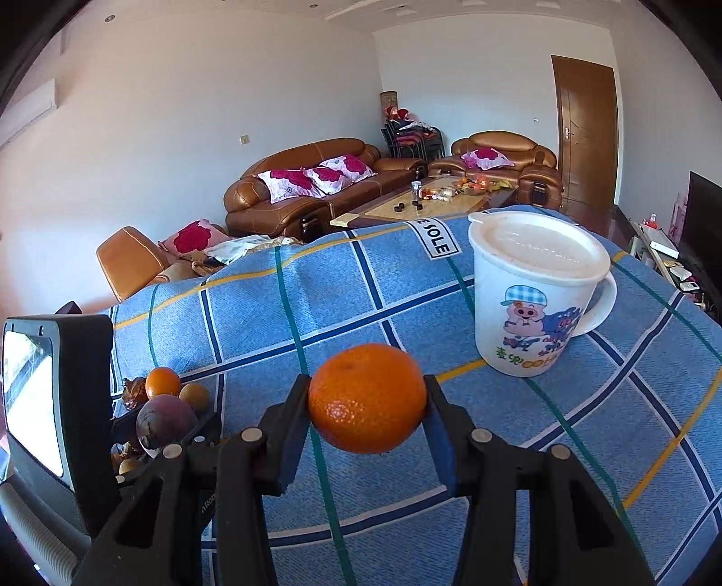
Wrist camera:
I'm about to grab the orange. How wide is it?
About 4.3 cm.
